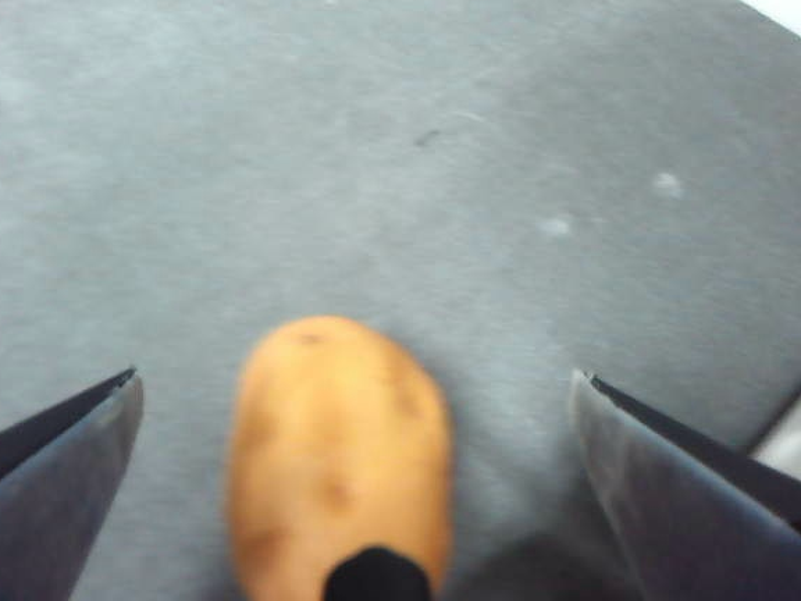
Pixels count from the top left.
Report the distance the potato @ (337, 455) lies ahead of the fingertips along the gripper's heading. Tell me briefly.

Something like 0.012 m.

Report the horizontal and vertical correction that brings the gripper in line with the potato @ (337, 455). Reply in plain English.

0.008 m to the left and 0.027 m down in the end effector's frame.

